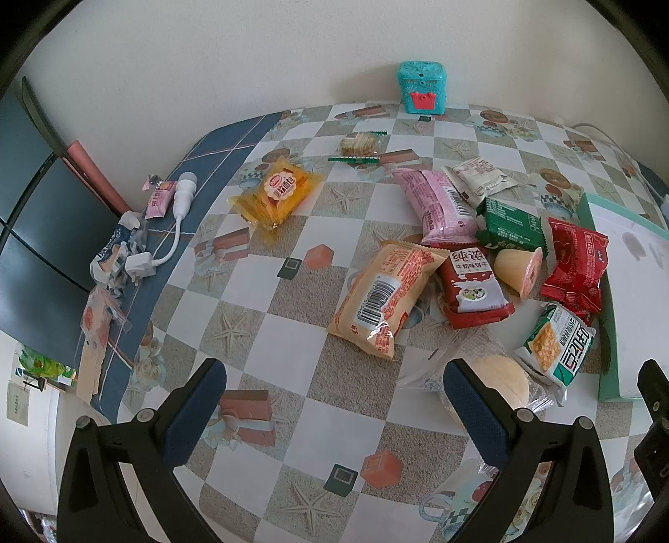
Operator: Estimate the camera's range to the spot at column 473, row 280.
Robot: The estimated depth of the spot at column 473, row 280 from the camera is 16.7 centimeters.
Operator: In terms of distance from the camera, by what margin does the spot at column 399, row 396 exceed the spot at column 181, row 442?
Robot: From the camera, the spot at column 399, row 396 is more distant than the spot at column 181, row 442 by 11.6 centimeters.
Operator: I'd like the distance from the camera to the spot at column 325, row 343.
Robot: From the lens, the spot at column 325, row 343 is about 21.2 centimeters away.
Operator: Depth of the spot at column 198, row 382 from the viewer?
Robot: The scene depth at the spot at column 198, row 382 is 7.9 centimeters.
